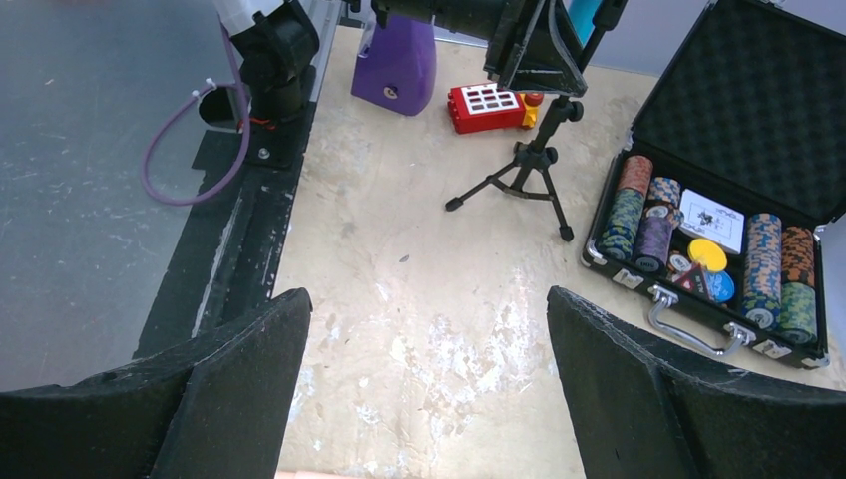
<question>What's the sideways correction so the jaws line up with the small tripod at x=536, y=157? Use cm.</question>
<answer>12.5 to the right</answer>
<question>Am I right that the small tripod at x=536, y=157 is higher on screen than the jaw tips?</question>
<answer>Yes</answer>
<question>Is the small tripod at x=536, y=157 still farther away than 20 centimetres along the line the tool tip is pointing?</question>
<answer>Yes</answer>
